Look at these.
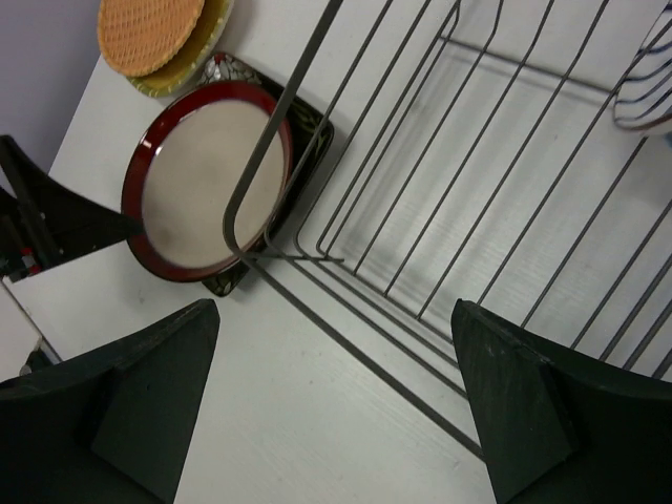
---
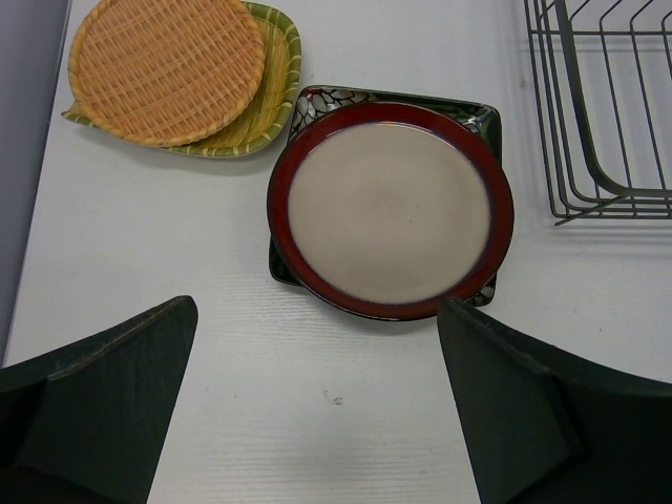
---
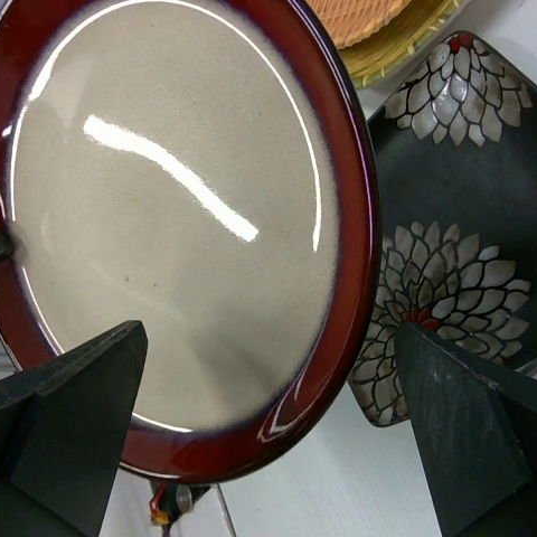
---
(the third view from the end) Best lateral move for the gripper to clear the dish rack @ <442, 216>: left.
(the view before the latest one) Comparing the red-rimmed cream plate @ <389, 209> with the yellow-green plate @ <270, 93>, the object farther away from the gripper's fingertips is the yellow-green plate.
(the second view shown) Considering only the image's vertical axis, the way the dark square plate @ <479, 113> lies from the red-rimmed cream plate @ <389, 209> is up.
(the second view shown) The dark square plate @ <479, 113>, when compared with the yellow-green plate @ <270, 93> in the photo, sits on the right.
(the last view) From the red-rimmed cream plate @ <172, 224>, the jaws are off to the right as seen in the photo.
